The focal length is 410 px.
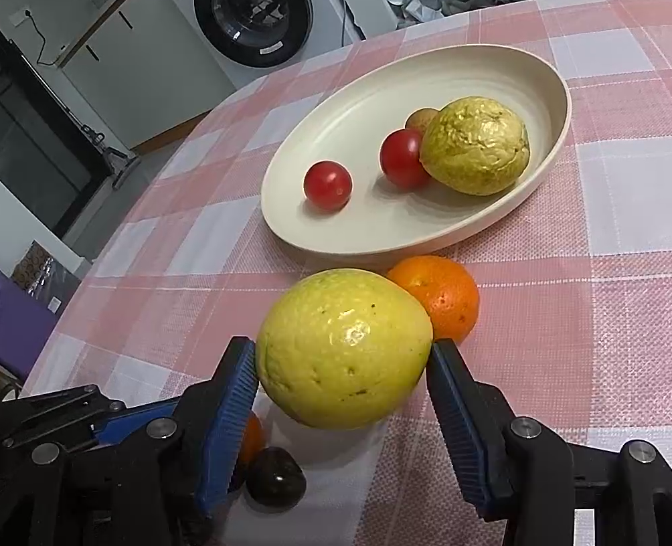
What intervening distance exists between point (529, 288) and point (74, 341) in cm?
38.8

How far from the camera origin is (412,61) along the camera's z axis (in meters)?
0.284

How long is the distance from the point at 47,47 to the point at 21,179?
0.969m

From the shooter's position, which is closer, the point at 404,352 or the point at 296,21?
the point at 404,352

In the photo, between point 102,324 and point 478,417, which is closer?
point 478,417

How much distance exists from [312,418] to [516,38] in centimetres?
33.9

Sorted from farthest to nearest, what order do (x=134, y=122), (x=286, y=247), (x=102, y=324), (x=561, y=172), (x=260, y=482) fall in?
(x=134, y=122) > (x=102, y=324) > (x=286, y=247) > (x=561, y=172) > (x=260, y=482)

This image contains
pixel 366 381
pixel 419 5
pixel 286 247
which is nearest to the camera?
pixel 366 381

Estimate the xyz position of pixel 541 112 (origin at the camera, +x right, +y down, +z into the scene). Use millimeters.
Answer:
(121, -92, 204)

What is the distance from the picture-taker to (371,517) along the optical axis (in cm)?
13.1

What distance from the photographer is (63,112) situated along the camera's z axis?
224.1 cm

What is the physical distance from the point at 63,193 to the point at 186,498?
9.773 ft

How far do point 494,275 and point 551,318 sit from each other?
0.112 feet

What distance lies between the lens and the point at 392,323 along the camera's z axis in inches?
4.37

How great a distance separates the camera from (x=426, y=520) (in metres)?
0.121

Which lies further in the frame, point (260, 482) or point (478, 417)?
point (260, 482)

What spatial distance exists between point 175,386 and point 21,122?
283.2 centimetres

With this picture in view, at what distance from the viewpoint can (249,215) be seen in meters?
0.302

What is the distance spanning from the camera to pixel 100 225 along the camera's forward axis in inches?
91.92

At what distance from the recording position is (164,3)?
1587 mm

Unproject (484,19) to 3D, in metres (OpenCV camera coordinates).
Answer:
(0.150, -0.254, 0.336)

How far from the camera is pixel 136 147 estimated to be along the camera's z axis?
2.681 m

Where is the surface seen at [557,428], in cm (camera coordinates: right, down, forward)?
(7.5, 5.5, 11.8)
